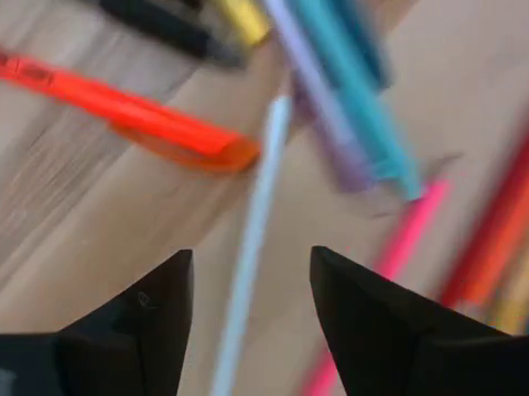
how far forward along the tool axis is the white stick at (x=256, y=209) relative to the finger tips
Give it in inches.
roughly 1.1 inches

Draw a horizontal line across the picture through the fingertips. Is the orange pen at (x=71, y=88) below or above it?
above

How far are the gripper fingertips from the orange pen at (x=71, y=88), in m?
roughly 0.084 metres

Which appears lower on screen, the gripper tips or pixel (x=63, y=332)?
pixel (x=63, y=332)

